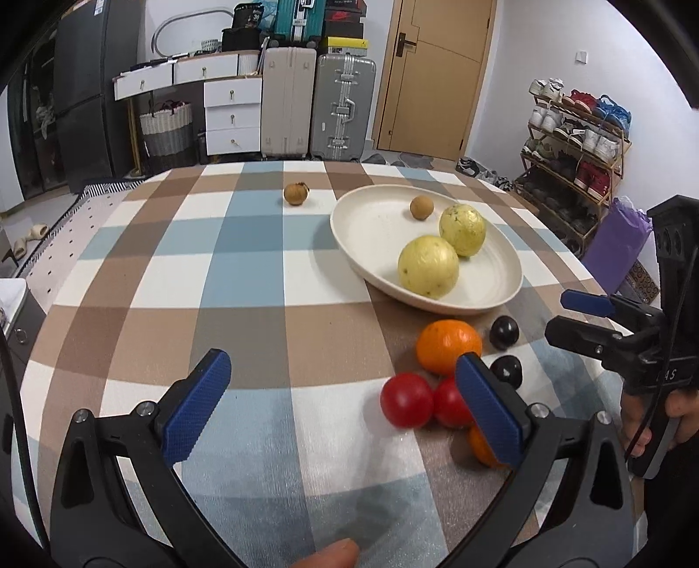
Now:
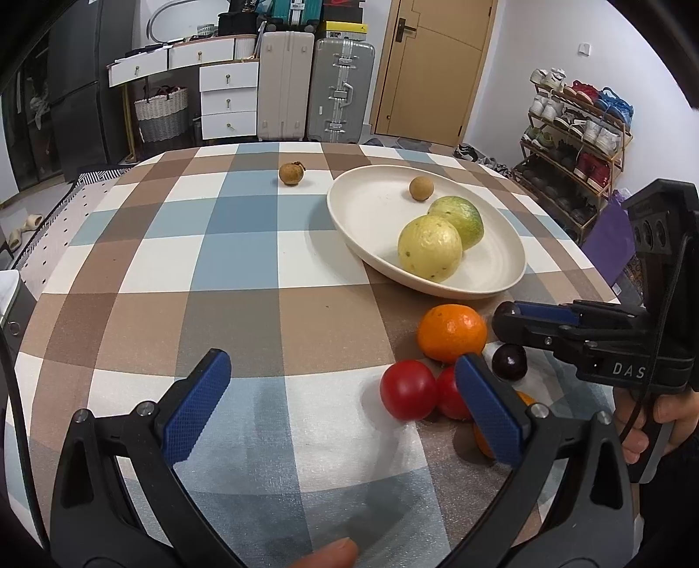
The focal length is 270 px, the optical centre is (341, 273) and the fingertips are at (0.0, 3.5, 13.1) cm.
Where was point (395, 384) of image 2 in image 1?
[394, 395]
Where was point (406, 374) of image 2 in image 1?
[405, 386]
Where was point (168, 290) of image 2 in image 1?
[178, 306]
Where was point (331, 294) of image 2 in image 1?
[334, 311]
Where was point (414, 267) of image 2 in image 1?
[411, 284]
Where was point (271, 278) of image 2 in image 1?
[277, 296]
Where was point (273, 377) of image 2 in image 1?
[277, 388]
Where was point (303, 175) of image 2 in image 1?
[307, 195]
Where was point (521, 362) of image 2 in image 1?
[517, 373]
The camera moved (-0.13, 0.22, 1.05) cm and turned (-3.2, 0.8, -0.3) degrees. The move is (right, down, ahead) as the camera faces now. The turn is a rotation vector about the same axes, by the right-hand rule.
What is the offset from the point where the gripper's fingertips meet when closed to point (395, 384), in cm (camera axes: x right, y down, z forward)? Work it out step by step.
In image 1: (394, 395)
Lens distortion: small
Corrected for the turn = (394, 395) rotated by (3.2, -0.8, 0.3) degrees = (388, 377)
Parallax in x = 388 - 395 = -7 px, too small to triangulate
Depth ≈ 11.9 cm
Right of the camera ≈ 2.5 cm
Down from the camera ≈ 5.3 cm
Offset = (right, down, depth) - fingertips = (2.5, 5.3, 11.9) - (0.0, 3.5, 13.1) = (2.5, 1.8, -1.2) cm
Would the fingertips close on that exact spot? maybe
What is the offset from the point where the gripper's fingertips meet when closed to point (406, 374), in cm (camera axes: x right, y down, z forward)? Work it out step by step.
In image 1: (405, 386)
Lens distortion: small
Corrected for the turn = (405, 386) rotated by (3.2, -0.8, 0.3) degrees = (399, 369)
Parallax in x = 399 - 406 = -7 px, too small to triangulate
Depth ≈ 12.1 cm
Right of the camera ≈ 3.1 cm
Down from the camera ≈ 4.9 cm
Offset = (right, down, depth) - fingertips = (3.1, 4.9, 12.1) - (0.0, 3.5, 13.1) = (3.1, 1.4, -1.0) cm
Would the fingertips close on that exact spot? maybe
